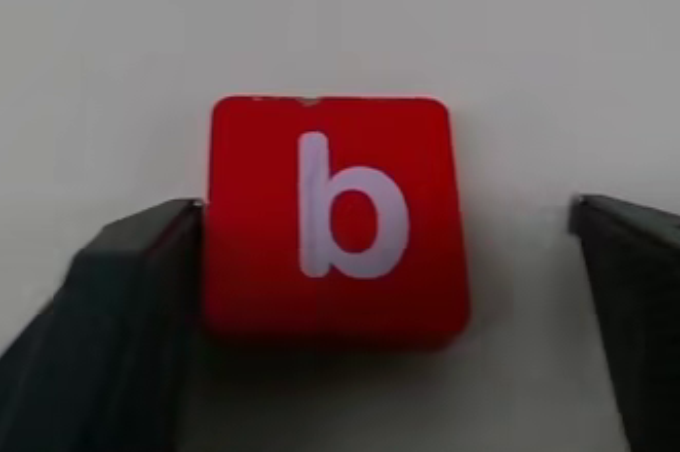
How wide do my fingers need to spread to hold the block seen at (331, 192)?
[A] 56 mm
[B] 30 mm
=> B
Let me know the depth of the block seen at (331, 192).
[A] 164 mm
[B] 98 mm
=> B
